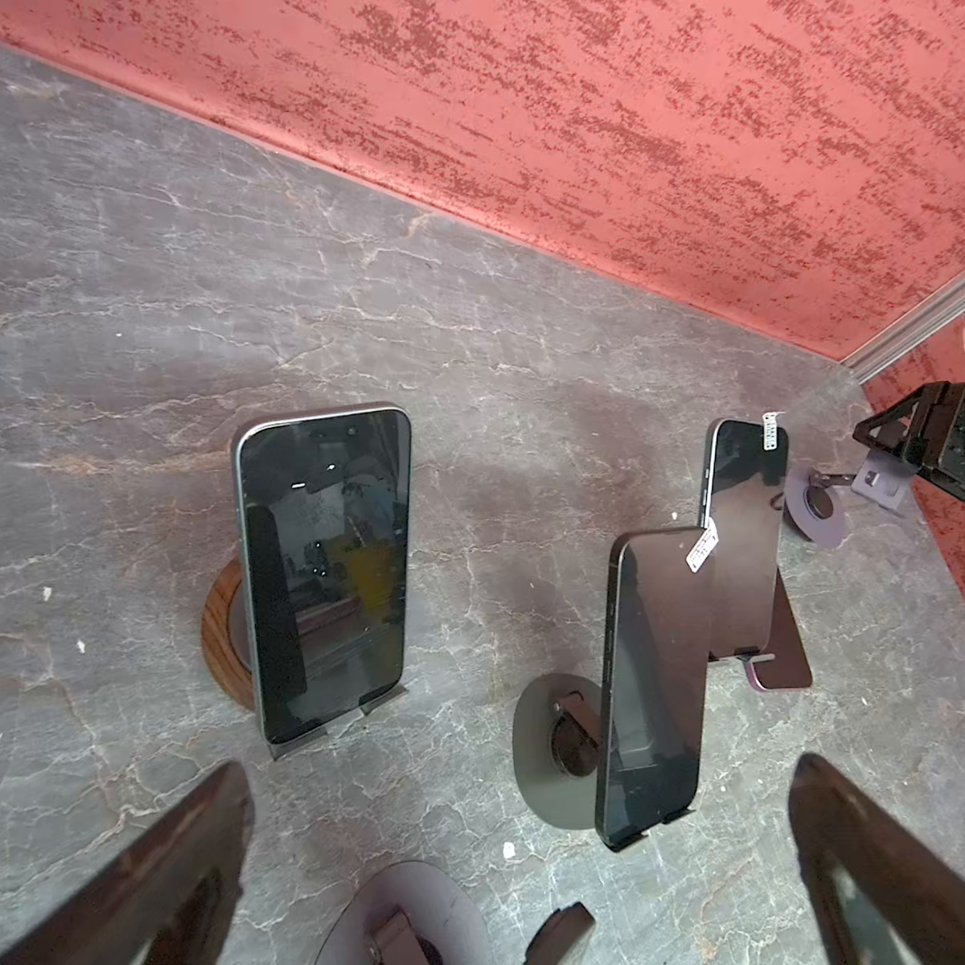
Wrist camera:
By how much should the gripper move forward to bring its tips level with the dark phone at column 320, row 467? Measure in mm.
Still 130mm.

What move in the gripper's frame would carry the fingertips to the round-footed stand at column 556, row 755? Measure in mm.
The hand-frame displacement from the fingertips to the round-footed stand at column 556, row 755 is 24mm to the right, 201mm down and 164mm forward.

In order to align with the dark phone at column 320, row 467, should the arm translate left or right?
Left, judging by the image.

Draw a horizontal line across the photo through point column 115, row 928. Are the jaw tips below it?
No.

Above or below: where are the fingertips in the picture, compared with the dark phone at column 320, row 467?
The fingertips appear below the dark phone at column 320, row 467 in the picture.

